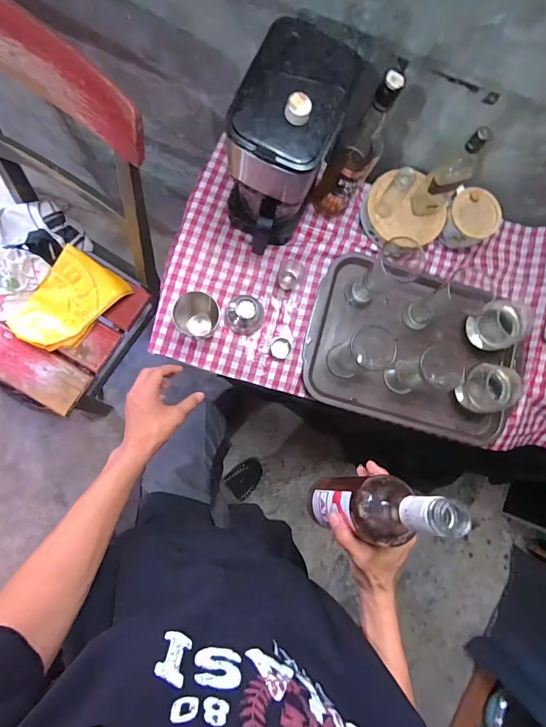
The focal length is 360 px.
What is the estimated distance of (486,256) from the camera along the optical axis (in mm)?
750

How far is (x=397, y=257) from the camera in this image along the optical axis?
715 mm

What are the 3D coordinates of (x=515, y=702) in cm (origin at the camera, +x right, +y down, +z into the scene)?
(77.8, 109.0, 116.4)

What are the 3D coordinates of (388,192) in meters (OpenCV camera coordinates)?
(0.206, -0.306, 0.648)

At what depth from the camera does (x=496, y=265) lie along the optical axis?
74.8 cm

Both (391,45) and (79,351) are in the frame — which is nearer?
(391,45)

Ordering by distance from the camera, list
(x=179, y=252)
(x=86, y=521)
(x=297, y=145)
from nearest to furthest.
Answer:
(x=86, y=521)
(x=297, y=145)
(x=179, y=252)

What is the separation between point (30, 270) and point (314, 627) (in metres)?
0.93

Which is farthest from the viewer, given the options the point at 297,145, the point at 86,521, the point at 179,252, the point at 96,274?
the point at 96,274

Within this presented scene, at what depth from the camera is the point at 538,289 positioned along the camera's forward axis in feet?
2.39

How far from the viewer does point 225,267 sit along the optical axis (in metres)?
0.69

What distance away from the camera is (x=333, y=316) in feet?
2.33

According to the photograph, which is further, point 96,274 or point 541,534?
point 541,534

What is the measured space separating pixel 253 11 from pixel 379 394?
2.087ft

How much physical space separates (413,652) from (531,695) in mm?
345

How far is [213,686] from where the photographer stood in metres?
0.23

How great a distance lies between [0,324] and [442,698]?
179.3 cm

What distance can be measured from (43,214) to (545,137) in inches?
39.87

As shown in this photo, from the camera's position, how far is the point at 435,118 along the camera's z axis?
1.954ft

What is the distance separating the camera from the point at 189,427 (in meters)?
0.67

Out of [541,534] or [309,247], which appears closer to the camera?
[309,247]

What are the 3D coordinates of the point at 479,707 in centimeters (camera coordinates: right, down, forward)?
(70.0, 116.9, 123.1)

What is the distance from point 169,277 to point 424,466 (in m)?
1.22
